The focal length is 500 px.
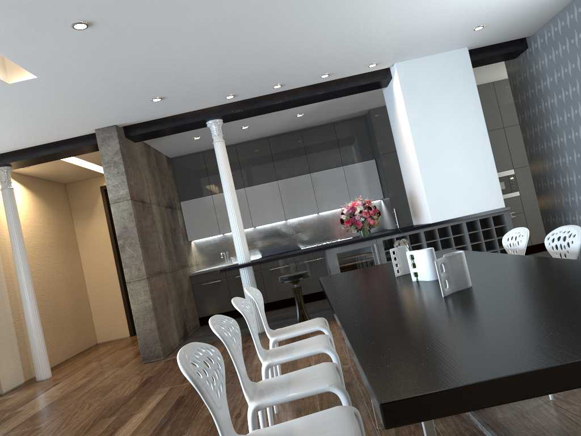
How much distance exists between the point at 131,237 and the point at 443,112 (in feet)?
13.8

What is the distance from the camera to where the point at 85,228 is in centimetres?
925

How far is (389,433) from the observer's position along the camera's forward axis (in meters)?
2.68

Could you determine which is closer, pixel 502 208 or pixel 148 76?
pixel 148 76

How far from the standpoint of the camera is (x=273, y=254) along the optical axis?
30.0ft

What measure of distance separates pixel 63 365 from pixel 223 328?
621 cm

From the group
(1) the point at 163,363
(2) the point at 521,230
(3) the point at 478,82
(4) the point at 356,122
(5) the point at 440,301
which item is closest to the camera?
(5) the point at 440,301

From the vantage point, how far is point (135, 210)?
6.40 metres

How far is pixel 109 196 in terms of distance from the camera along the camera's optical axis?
6312 millimetres

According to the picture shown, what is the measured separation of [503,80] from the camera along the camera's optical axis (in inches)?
337

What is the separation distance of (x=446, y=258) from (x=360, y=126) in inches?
275

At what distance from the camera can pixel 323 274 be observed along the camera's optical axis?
8.49 metres

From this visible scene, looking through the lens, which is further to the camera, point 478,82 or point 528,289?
point 478,82

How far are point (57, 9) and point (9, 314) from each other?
479 cm

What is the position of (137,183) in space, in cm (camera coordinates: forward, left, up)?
(670, 204, 46)

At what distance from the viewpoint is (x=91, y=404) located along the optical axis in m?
4.75

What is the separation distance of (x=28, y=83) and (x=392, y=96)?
4.38 m

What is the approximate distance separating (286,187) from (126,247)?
3467mm

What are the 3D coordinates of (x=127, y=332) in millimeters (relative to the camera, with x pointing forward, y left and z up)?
(9168, 2962, -2093)

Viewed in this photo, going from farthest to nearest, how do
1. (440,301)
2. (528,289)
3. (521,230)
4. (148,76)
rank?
1. (148,76)
2. (521,230)
3. (440,301)
4. (528,289)

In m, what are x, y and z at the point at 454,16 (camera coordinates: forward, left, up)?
(5.19, -1.69, 2.07)

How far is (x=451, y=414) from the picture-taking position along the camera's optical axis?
3.61ft

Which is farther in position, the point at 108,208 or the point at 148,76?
the point at 108,208
